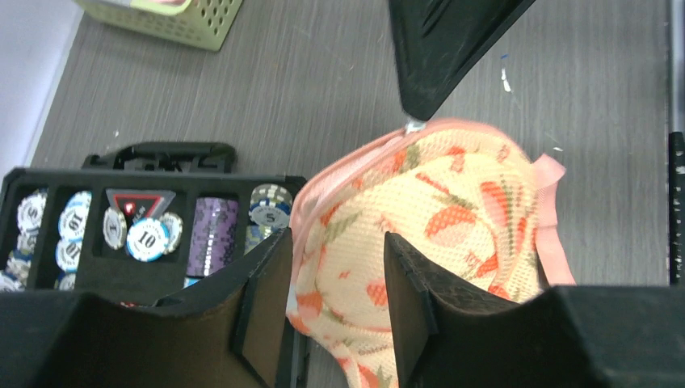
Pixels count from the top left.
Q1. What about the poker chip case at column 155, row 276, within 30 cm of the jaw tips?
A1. yes

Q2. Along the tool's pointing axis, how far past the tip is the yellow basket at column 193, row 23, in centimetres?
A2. 30.1 cm or so.

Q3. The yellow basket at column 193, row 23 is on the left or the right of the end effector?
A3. I'm going with left.

